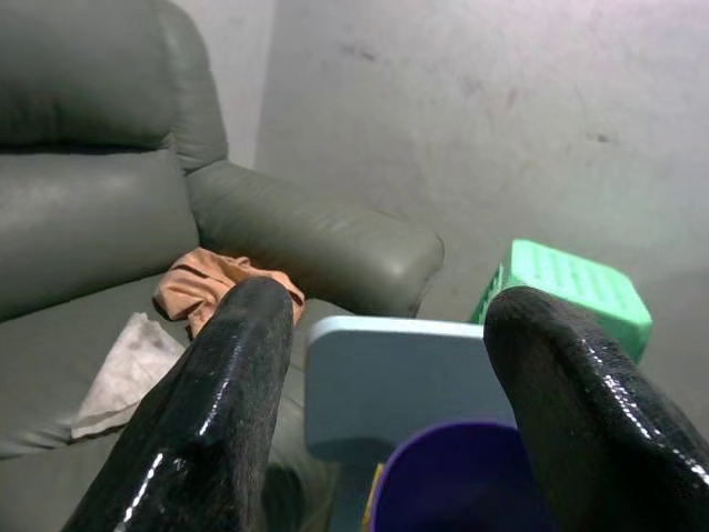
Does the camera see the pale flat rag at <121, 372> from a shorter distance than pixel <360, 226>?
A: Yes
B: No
A

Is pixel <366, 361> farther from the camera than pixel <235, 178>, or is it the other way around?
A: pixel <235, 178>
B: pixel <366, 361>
A

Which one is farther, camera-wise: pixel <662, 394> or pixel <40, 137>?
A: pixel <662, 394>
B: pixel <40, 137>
B

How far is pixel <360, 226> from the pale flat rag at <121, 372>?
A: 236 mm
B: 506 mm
B

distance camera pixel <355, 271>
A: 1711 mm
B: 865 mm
B

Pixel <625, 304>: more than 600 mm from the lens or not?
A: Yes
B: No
A

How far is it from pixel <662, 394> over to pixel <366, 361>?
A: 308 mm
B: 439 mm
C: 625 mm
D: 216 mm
B

